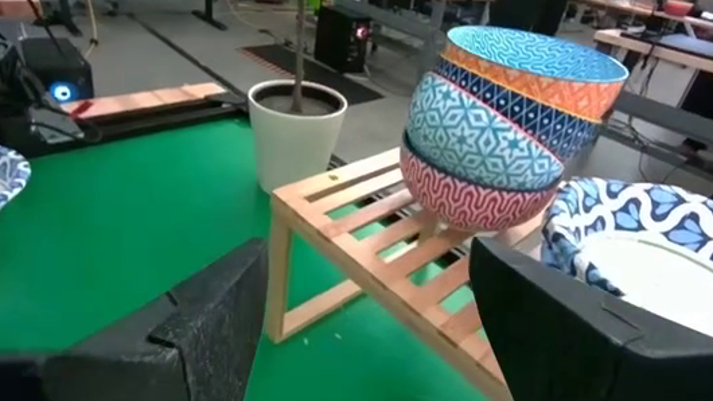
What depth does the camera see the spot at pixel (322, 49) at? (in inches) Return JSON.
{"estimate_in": 160.6}
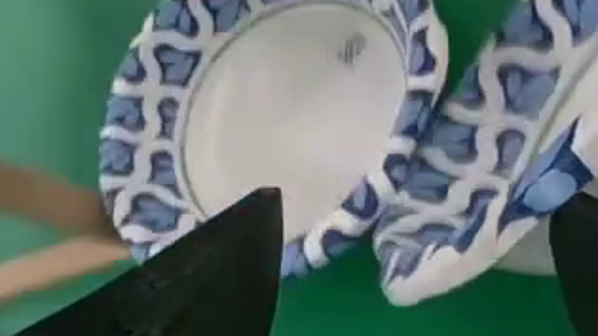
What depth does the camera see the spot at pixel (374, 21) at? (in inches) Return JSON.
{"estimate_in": 10.9}
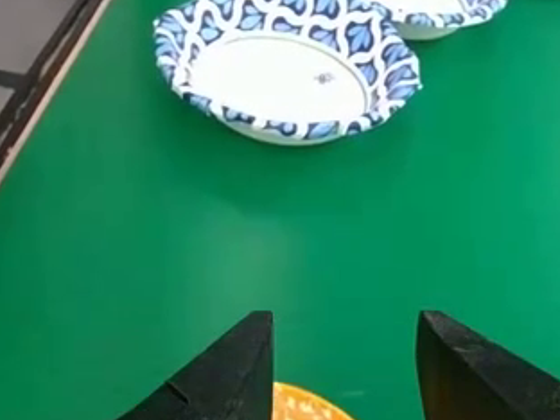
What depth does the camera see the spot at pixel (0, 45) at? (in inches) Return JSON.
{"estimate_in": 71.1}
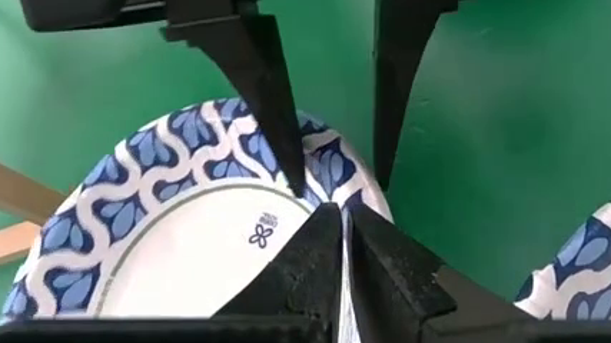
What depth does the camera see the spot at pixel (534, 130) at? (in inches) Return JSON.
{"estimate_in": 7.9}
